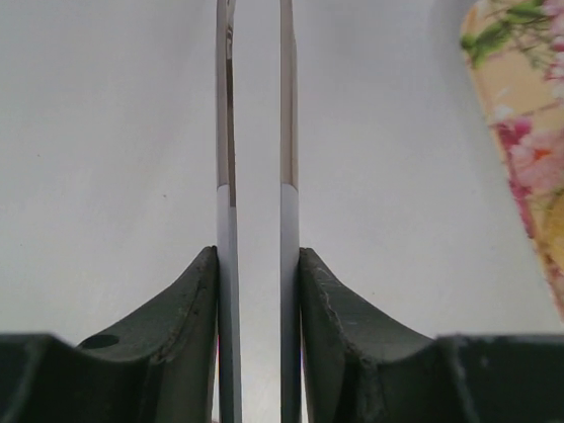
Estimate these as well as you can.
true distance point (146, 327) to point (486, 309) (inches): 8.6
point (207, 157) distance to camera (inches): 10.2
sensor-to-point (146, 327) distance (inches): 3.2
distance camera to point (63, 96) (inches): 10.5
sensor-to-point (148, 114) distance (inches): 10.3
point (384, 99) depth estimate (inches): 9.6
